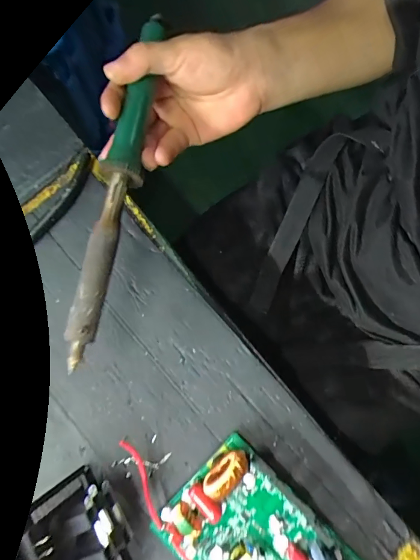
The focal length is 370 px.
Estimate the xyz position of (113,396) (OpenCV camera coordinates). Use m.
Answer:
(-0.081, 0.097, 0.306)

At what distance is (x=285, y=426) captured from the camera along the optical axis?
0.978 ft

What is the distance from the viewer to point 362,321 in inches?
15.00

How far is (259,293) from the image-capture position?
16.24 inches

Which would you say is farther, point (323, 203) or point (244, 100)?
point (323, 203)

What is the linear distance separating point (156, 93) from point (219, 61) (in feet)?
0.21

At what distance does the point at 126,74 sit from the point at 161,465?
0.30m

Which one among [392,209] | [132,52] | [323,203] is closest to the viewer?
[132,52]

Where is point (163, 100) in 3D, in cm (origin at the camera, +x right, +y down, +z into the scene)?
(-4.0, -15.2, 31.2)

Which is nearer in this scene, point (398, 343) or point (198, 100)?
point (198, 100)

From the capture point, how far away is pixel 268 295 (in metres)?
0.41

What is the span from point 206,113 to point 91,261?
0.532 ft

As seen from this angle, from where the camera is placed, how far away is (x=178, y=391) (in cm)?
30.5

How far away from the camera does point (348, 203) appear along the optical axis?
1.202ft

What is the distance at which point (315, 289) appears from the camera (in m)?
0.40

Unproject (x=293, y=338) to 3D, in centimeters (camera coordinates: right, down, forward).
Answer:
(9.3, 6.5, 40.5)

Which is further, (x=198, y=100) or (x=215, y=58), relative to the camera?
(x=198, y=100)

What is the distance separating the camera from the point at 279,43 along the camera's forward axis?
28.8cm

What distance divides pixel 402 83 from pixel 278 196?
0.493ft

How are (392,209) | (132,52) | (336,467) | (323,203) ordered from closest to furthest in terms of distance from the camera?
(132,52) < (336,467) < (392,209) < (323,203)

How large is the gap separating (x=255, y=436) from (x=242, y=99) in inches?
10.80

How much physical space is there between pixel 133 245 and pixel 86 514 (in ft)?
0.67

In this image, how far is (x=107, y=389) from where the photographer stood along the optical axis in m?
0.31
